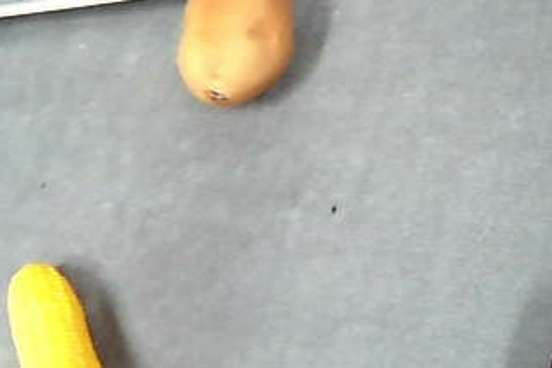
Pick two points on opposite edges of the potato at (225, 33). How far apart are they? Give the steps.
Real size ~ 6.4 cm
Opposite edges: (181, 33), (295, 33)
Size in the image = 295 - 181 = 114 px
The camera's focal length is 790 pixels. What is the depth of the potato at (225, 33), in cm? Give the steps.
Distance = focal length * real size / size in the image = 790 * 6.4 / 114 = 44.4 cm
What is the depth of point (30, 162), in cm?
54.9
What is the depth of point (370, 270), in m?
0.394
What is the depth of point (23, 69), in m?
0.594
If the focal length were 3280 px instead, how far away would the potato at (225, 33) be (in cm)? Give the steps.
Distance = focal length * real size / size in the image = 3280 * 6.4 / 114 = 184.1 cm
